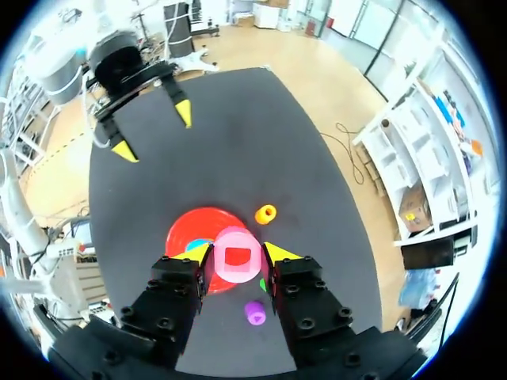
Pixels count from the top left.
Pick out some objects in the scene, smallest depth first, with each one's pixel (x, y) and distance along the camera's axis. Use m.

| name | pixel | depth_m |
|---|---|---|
| purple cylinder | [255, 313] | 0.230 |
| orange cylinder | [266, 214] | 0.303 |
| red plate | [207, 223] | 0.305 |

